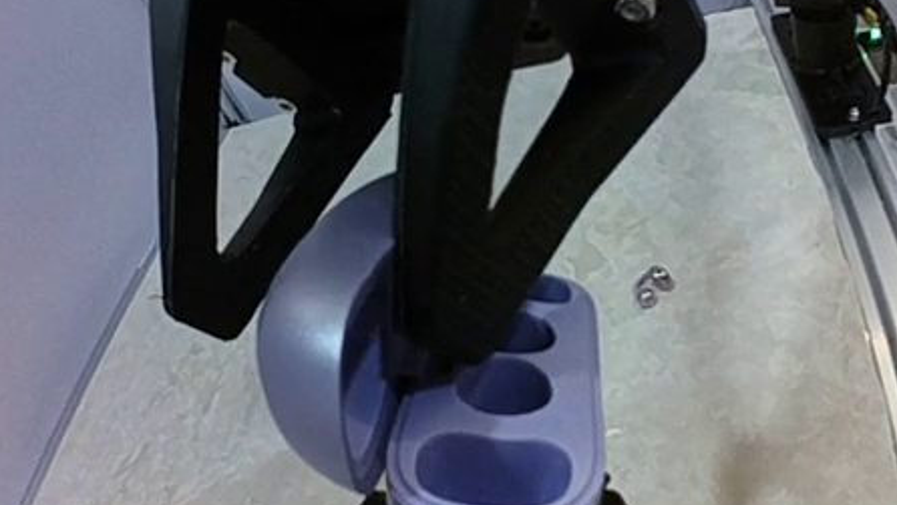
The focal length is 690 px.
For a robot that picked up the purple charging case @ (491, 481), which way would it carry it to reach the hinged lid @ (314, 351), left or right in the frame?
left
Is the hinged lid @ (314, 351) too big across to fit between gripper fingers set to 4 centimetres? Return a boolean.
false
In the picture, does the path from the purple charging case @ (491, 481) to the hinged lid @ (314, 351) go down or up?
up
